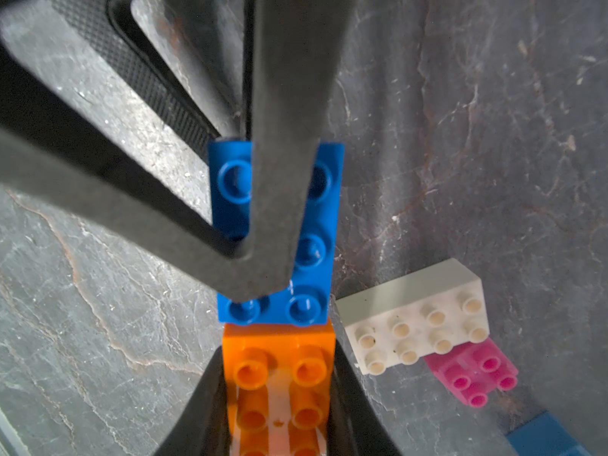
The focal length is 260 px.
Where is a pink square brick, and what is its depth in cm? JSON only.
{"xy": [474, 369], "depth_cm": 13.2}
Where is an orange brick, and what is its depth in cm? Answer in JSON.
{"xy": [279, 358], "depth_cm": 7.2}
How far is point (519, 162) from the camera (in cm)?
11.6
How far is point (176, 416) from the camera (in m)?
0.17
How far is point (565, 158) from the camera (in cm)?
11.5
